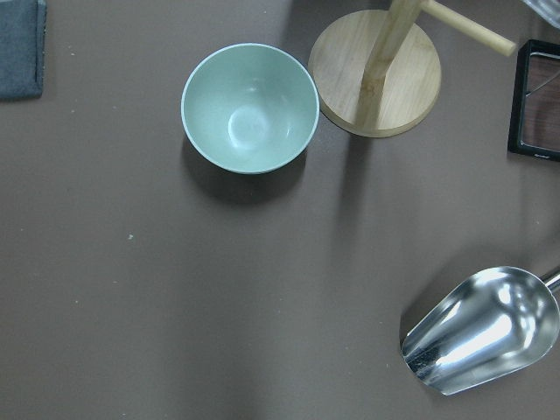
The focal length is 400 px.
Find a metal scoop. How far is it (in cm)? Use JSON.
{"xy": [496, 324], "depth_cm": 40.0}
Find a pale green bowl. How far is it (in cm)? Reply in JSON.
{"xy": [249, 102], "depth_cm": 44.1}
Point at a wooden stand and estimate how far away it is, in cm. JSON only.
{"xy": [374, 63], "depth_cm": 42.0}
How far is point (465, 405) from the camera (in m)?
0.40
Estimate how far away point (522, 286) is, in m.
0.39
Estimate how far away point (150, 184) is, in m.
0.43
